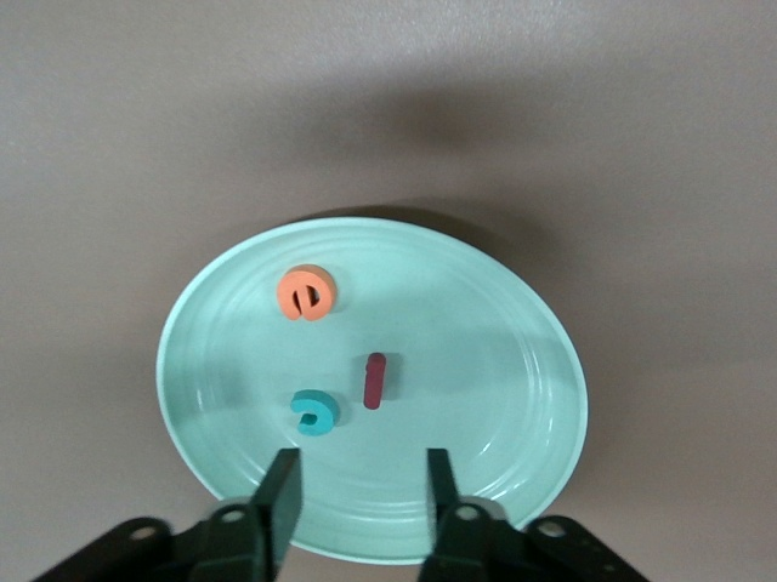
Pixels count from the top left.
green plate pixel	(x=522, y=364)
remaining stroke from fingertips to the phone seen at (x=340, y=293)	not in view
